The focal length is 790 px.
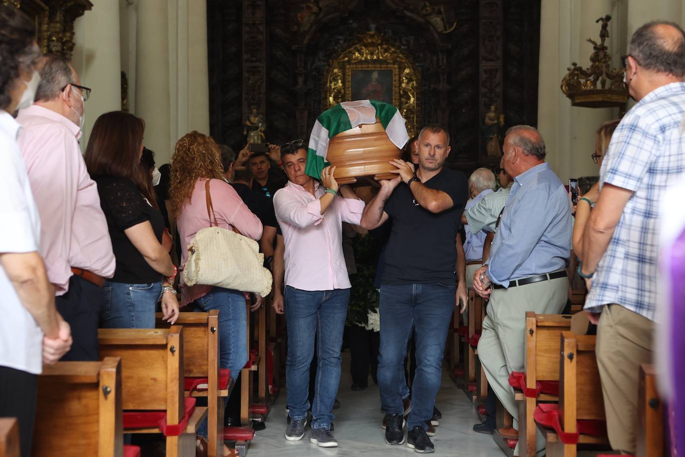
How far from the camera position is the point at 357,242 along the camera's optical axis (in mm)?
6289

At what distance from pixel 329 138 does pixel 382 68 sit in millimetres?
10571

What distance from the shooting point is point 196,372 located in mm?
3973

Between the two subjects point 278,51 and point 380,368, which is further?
point 278,51

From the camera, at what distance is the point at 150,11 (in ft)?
34.1

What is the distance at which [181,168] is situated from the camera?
4574 millimetres

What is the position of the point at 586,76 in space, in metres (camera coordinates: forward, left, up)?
(8.80, -2.70, 1.68)

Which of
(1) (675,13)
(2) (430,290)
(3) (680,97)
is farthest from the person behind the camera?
(1) (675,13)

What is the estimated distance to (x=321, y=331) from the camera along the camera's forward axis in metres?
4.89

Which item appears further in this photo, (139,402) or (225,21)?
(225,21)

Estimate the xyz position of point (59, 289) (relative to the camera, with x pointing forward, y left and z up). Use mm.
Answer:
(2676, 955, -206)

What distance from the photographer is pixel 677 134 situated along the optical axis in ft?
8.72

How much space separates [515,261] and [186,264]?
1753 mm

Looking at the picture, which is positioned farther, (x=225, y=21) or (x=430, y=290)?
(x=225, y=21)

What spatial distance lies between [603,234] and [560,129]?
9347mm

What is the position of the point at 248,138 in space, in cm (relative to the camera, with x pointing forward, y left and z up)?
(1334, 159, 150)

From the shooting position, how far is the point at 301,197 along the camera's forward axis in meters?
4.86

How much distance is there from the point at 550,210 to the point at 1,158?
3.02m

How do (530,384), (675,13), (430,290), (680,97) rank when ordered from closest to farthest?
(680,97), (530,384), (430,290), (675,13)

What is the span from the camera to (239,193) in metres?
5.65

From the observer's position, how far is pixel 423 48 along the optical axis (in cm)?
1459

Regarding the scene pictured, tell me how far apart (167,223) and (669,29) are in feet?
13.1

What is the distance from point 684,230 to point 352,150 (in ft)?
10.7
